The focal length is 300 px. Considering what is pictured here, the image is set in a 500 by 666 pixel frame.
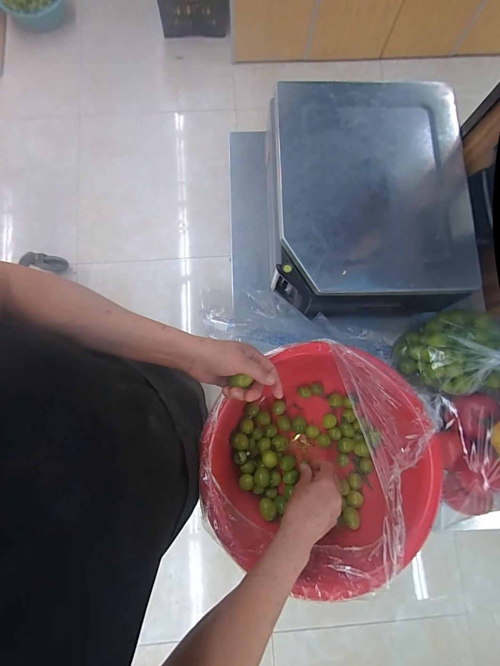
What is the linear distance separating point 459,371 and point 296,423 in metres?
0.279

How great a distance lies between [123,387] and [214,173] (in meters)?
1.508

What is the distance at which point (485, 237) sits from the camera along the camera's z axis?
0.531 m

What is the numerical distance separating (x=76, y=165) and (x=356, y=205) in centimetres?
160.2

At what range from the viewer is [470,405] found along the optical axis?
19.55 inches

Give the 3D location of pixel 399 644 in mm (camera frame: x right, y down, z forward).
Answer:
(586, 1217, 1173)

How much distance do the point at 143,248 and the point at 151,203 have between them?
241mm

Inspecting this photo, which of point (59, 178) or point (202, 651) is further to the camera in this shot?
point (59, 178)

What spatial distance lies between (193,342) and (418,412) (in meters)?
0.343

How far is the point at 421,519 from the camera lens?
43.0 centimetres

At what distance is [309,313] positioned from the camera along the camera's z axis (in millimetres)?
539

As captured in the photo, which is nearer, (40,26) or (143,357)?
(143,357)

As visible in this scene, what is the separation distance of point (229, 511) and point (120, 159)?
1678mm

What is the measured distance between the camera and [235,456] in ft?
1.647

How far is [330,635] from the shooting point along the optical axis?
3.876ft

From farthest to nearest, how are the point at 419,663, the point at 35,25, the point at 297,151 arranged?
the point at 35,25
the point at 419,663
the point at 297,151

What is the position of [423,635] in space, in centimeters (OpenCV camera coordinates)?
(67.7, 118.0, 117.1)

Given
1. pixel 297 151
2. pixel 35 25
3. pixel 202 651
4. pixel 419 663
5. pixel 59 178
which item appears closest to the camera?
pixel 202 651

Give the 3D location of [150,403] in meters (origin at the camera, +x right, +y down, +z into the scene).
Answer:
(-0.112, 0.080, 0.340)

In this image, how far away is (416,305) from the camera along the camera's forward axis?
1.685ft

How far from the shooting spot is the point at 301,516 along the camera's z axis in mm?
406

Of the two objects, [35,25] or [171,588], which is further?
[35,25]

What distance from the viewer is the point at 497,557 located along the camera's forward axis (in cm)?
121.3
